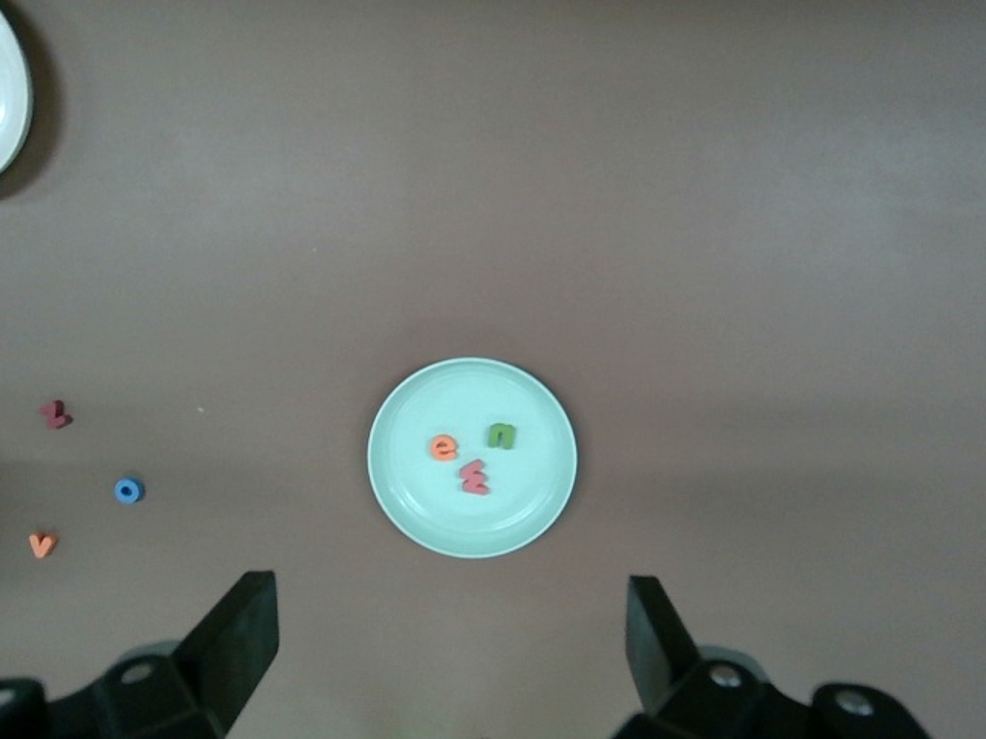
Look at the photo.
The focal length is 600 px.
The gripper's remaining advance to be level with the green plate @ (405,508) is 0.412m.
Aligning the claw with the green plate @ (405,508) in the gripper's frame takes 0.075m left and 0.124m down.
